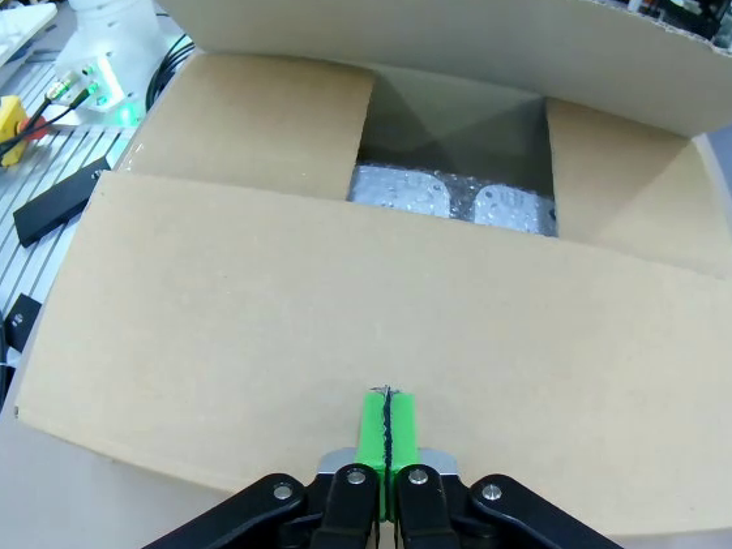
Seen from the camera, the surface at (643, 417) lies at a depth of 0.157 meters.
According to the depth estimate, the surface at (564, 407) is 0.163 meters from the camera.
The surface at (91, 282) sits 0.178 meters from the camera.
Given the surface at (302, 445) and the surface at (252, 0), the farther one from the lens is the surface at (252, 0).
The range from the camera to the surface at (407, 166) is 0.351 meters.
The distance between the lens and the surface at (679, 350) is 0.164 meters.
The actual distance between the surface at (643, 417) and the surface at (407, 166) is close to 0.250 meters.
